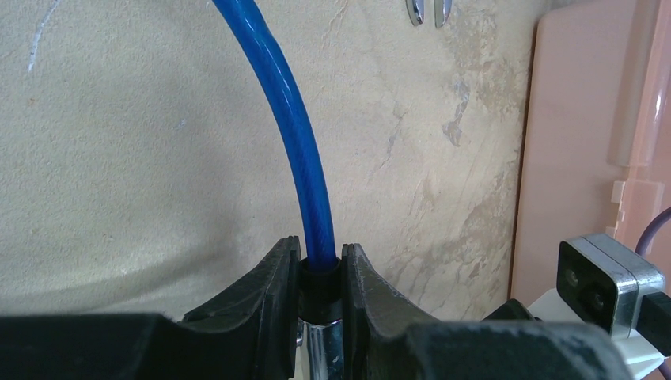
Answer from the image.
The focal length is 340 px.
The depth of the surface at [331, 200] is 0.232 meters.
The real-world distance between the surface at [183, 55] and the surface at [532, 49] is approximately 0.377 meters.
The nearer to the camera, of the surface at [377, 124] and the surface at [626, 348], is the surface at [626, 348].
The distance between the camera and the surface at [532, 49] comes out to 0.379 meters.
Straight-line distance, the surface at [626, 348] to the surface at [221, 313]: 0.193 meters.
